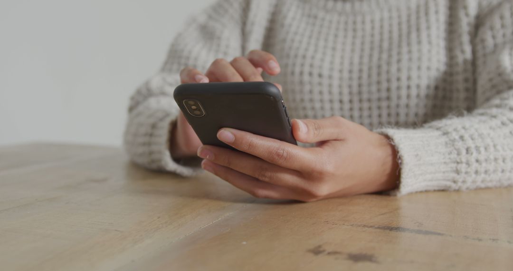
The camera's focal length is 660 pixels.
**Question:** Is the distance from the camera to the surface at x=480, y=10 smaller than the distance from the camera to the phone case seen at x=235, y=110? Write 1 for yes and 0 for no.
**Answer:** 0

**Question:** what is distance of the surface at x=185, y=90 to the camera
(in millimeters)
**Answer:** Around 445 mm.

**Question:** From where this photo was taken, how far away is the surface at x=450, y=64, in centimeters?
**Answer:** Roughly 65.5 cm.

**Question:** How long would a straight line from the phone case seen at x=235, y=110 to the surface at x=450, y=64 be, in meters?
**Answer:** The distance is about 0.301 m.

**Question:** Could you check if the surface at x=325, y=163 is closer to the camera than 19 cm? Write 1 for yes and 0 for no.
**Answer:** 0

